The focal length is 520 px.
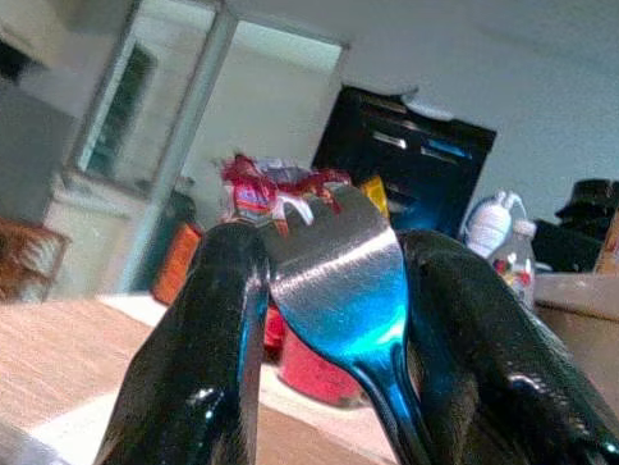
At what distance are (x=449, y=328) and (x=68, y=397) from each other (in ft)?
1.219

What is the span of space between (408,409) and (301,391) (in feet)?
1.732

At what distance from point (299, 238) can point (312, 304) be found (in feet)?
0.048

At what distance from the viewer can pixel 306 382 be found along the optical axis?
0.583 meters

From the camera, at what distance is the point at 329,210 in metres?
0.108

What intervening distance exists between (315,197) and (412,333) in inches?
1.56

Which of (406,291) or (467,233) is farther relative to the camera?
(467,233)

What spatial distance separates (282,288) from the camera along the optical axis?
98 mm

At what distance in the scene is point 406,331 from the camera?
0.090m

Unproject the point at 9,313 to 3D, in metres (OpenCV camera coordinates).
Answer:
(-0.289, 0.078, 0.487)

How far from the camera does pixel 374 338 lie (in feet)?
0.300

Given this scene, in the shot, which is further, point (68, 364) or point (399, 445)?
point (68, 364)

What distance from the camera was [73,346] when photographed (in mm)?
471

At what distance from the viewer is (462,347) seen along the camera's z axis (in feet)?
0.221

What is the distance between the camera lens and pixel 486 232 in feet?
2.743

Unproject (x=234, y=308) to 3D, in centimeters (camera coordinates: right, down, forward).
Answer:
(-1.0, 1.0, 7.0)

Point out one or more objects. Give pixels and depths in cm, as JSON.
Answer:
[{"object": "silver fork", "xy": [342, 270], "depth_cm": 9.8}]

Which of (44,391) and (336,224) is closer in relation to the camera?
(336,224)
